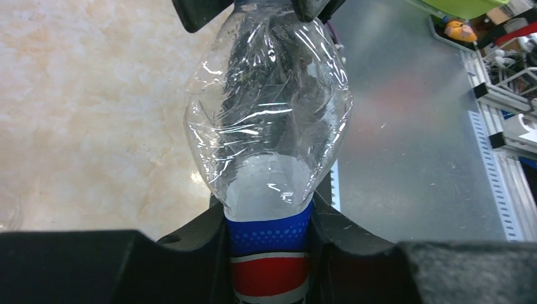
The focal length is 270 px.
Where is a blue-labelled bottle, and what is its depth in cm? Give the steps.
Location: (267, 113)
Endpoints: (186, 132), (330, 167)
Span in pixels = sqrt((330 - 186)^2 + (167 - 132)^2) = 148 px
Real span: about 5.0 cm
Depth = focal length * real span / span in pixels = 270 * 5.0 / 148 = 9.1 cm
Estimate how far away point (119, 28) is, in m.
0.336
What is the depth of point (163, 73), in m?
0.337
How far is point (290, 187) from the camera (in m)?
0.086
